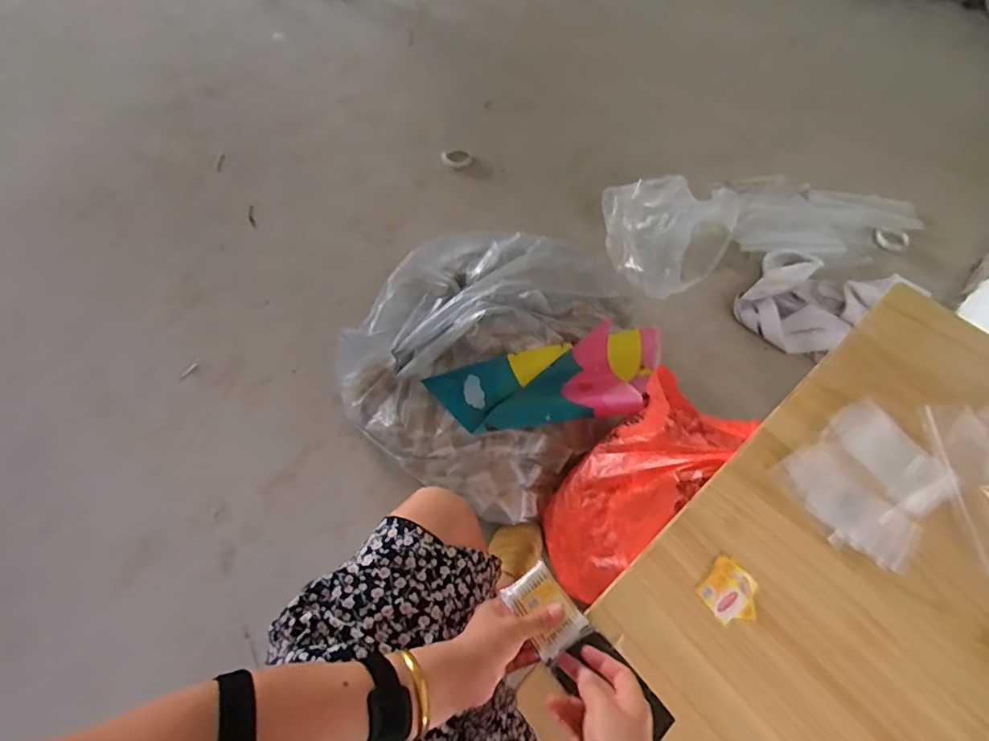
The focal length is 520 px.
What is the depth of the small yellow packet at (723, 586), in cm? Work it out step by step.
Endpoints: (709, 572), (755, 619)
Physical size ≈ 7.0 cm
Size in pixels = √((755 - 709)² + (619 - 572)²) = 66 px
Distance from the camera = focal length · physical size / size in pixels = 520 · 7.0 / 66 = 55.2 cm
